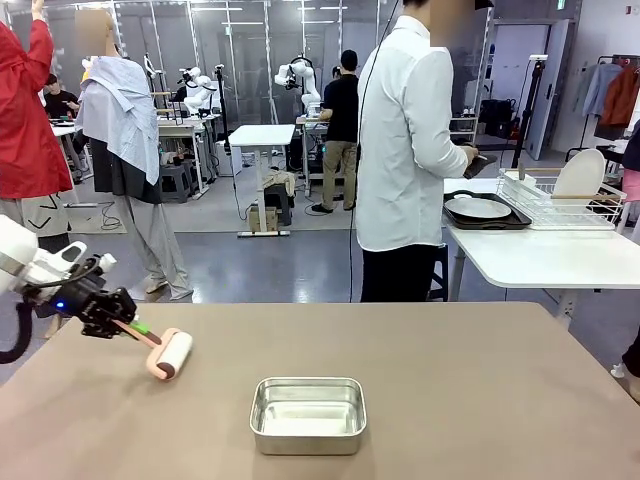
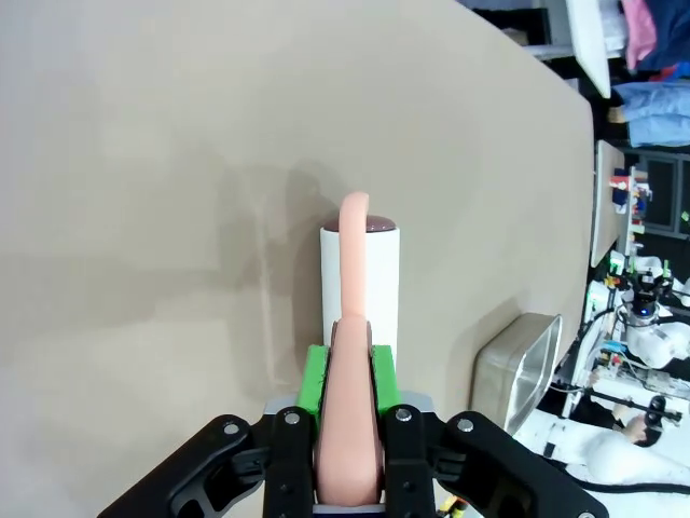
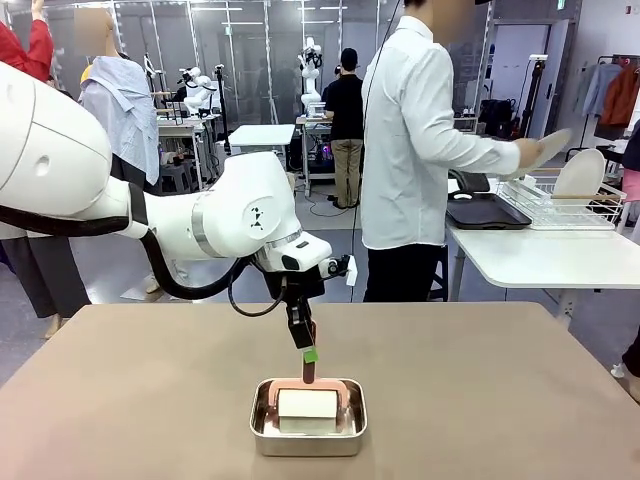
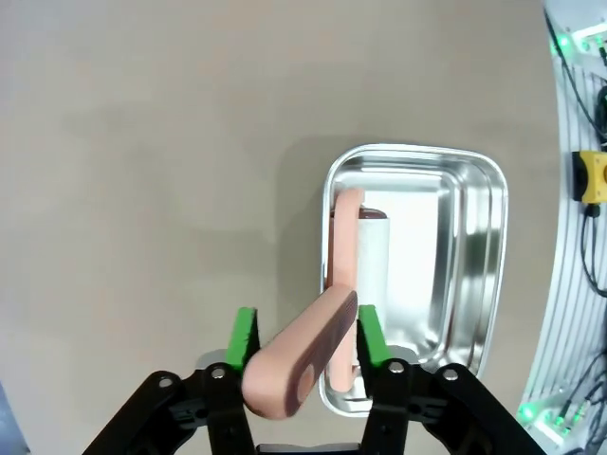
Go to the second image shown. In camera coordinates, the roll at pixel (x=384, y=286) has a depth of twenty centimetres.
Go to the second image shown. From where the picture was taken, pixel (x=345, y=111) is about twenty-three centimetres away.
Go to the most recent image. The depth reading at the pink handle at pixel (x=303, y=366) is eleven centimetres.
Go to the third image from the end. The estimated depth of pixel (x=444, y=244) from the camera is thirty-three centimetres.
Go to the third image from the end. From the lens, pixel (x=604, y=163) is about one hundred fifty-one centimetres away.
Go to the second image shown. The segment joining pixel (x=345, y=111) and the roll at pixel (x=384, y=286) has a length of eleven centimetres.
